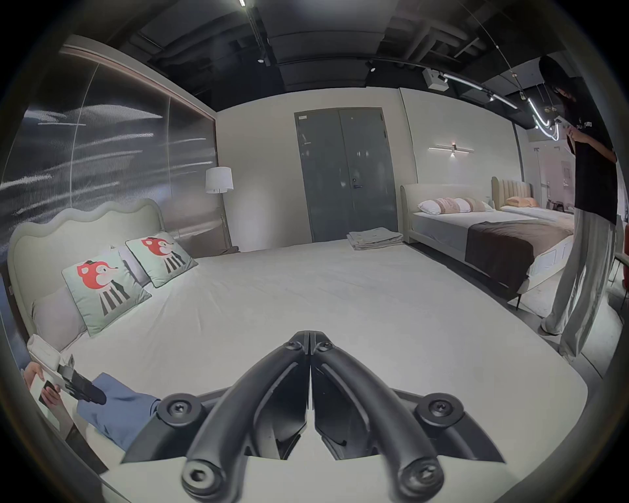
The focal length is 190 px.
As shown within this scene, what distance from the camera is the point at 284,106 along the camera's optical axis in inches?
94.65

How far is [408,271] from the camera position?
0.668m

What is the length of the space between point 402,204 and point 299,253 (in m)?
2.326

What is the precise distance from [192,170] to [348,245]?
2278 mm

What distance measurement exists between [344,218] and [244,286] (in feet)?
7.776

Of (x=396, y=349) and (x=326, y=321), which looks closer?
(x=396, y=349)

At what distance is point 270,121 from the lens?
8.127 ft

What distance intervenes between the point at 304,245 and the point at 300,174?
1.801 m

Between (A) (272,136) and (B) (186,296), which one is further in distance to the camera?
(A) (272,136)

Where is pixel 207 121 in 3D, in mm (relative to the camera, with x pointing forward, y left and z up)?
(2244, 1766, 2167)

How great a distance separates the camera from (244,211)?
285.4cm

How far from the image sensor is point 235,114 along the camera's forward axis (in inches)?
95.39

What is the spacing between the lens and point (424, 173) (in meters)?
2.615

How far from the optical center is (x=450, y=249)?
165.1cm

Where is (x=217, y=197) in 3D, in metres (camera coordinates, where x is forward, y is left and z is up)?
(2.604, 1.535, 0.868)

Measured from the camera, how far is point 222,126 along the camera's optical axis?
8.126ft

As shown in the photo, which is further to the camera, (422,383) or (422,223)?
(422,223)
